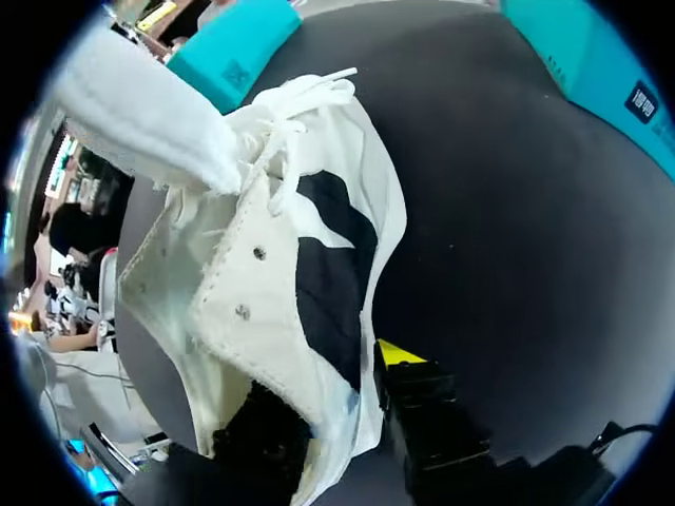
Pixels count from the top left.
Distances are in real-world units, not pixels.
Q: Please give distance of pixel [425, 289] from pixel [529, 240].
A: 0.081 m
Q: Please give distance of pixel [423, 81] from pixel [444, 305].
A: 0.196 m
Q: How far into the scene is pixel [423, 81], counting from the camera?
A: 0.150 m
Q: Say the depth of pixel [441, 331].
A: 0.126 m
